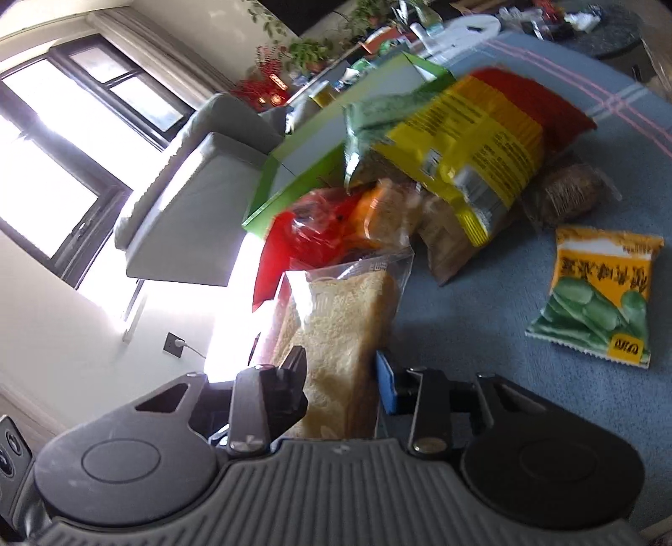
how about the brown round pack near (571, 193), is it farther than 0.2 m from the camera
No
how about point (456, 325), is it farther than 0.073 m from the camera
Yes
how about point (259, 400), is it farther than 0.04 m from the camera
Yes
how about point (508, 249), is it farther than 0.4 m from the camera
No
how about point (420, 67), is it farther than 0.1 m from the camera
Yes
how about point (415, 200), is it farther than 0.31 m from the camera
No
